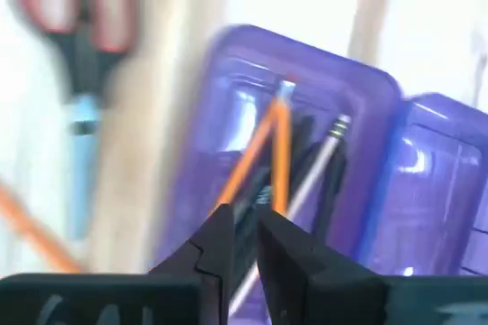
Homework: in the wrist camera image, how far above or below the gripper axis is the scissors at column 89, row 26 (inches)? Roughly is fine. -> 3in up
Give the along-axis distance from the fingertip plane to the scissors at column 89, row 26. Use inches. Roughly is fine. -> 5in
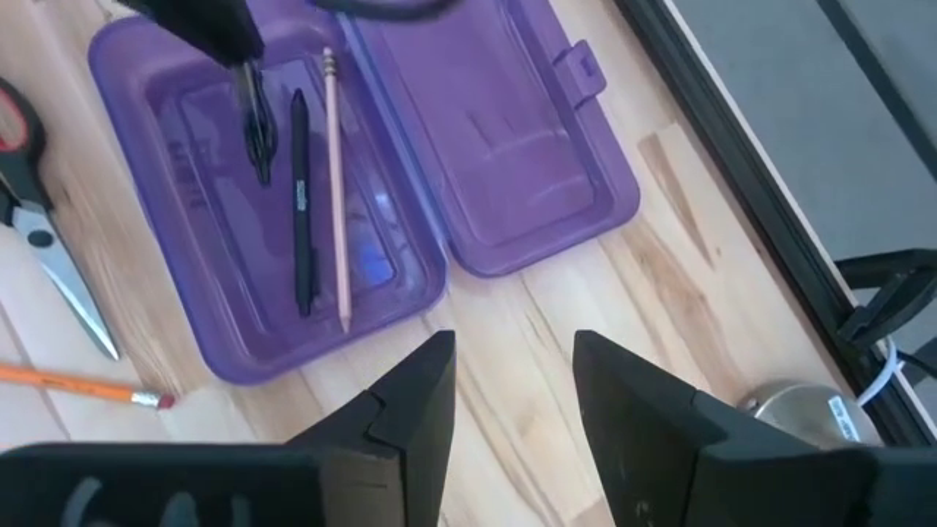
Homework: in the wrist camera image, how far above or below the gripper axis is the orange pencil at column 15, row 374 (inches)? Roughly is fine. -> 4in down
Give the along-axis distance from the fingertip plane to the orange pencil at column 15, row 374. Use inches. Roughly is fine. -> 5in
